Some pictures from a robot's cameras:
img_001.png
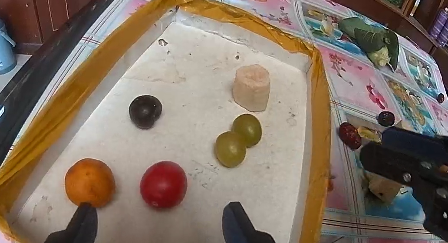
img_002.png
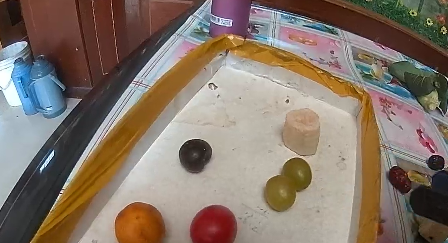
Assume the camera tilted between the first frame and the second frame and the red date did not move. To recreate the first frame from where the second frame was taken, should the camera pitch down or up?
Down.

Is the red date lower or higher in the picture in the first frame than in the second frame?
Higher.

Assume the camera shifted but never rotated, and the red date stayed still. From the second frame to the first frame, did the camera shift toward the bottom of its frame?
Yes.

